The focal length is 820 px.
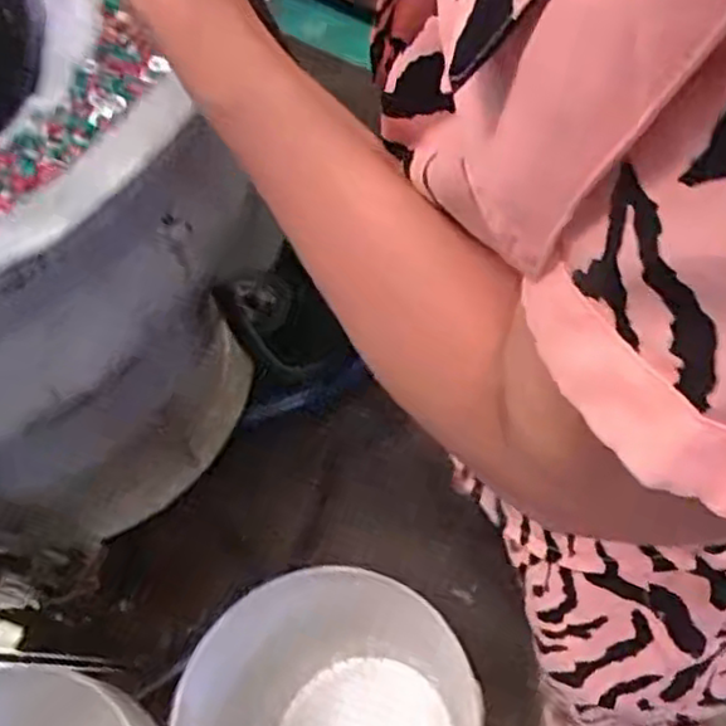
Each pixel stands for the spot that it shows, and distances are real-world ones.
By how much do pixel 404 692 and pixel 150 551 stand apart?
439 millimetres

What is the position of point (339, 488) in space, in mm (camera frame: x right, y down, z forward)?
(-34, 185, 1238)

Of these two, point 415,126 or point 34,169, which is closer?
point 415,126

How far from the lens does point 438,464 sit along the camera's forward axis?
126.9cm

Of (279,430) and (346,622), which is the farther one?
(279,430)

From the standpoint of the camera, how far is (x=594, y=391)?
177 millimetres

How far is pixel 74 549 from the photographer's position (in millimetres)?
1260

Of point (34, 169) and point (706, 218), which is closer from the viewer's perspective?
point (706, 218)

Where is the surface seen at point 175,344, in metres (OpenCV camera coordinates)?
(-0.185, -0.020, 0.831)

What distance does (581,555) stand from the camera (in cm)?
42.1

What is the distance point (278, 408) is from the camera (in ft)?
4.644

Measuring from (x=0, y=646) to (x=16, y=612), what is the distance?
0.116m

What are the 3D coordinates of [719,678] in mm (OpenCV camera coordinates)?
(216, 191, 496)

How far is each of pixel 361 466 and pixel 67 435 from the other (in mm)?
519

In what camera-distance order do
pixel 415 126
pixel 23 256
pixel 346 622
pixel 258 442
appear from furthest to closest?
1. pixel 258 442
2. pixel 346 622
3. pixel 23 256
4. pixel 415 126

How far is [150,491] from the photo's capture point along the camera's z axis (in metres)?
1.314

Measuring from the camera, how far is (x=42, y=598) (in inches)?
49.82

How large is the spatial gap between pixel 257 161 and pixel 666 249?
0.559ft

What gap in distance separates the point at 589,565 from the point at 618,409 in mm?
276

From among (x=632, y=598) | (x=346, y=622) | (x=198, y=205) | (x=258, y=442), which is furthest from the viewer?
(x=258, y=442)

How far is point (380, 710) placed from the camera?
3.960 ft

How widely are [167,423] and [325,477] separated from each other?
0.260 metres

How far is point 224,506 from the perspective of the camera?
1.363 metres
